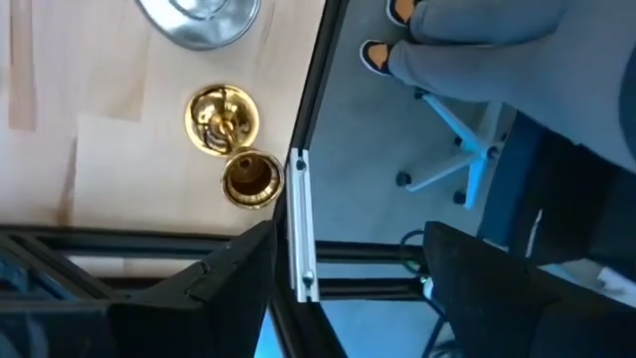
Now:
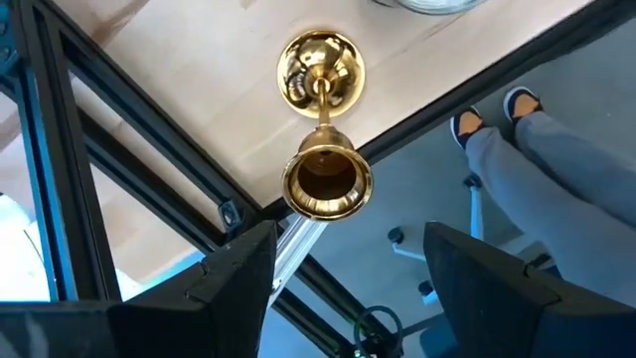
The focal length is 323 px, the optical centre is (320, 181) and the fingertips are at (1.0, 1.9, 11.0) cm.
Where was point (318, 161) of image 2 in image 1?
[244, 173]
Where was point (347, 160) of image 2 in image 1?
[255, 157]
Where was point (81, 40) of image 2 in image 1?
[54, 231]
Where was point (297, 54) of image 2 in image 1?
[195, 120]
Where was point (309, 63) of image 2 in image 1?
[206, 119]
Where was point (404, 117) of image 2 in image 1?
[301, 95]
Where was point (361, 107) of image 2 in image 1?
[266, 118]
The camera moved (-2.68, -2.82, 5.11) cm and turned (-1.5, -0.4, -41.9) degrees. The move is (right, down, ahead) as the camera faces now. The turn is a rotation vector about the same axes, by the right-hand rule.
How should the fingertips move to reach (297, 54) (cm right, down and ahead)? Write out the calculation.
Same point in image 1: (195, 120)
Lens distortion: small
Corrected for the turn = (195, 120) rotated by (1.5, 0.4, 41.9) degrees = (272, 44)
Disparity in x = 272 - 297 = -25 px
Pixels from centre = 272 - 320 = -48 px
Depth = (focal length · move right - pixels from centre · move ahead) / disparity = (323 · (-2.68) - (-48) · 5.11) / (-25) = (-865.64 - (-245.28)) / (-25) = -620.36 / (-25) = 24.8 cm
Right of the camera = (x - centre x) · depth / focal length = (297 - 320) · 24.8 / 323 = -1.8 cm
Down from the camera = (y - centre y) · depth / focal length = (54 - 181) · 24.8 / 323 = -9.8 cm
Offset = (right, down, depth) - fingertips = (-1.8, -9.8, 24.8) - (1.0, 1.9, 11.0) = (-2.8, -11.7, 13.8) cm
Between the fingers? no
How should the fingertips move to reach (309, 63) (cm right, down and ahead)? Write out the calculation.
Same point in image 1: (206, 119)
Lens distortion: small
Corrected for the turn = (206, 119) rotated by (1.5, 0.4, 41.9) degrees = (281, 51)
Disparity in x = 281 - 309 = -28 px
Pixels from centre = 281 - 320 = -39 px
Depth = (focal length · move right - pixels from centre · move ahead) / disparity = (323 · (-2.68) - (-39) · 5.11) / (-28) = (-865.64 - (-199.29)) / (-28) = -666.35 / (-28) = 23.8 cm
Right of the camera = (x - centre x) · depth / focal length = (309 - 320) · 23.8 / 323 = -0.8 cm
Down from the camera = (y - centre y) · depth / focal length = (63 - 181) · 23.8 / 323 = -8.7 cm
Offset = (right, down, depth) - fingertips = (-0.8, -8.7, 23.8) - (1.0, 1.9, 11.0) = (-1.8, -10.6, 12.8) cm
Between the fingers? no
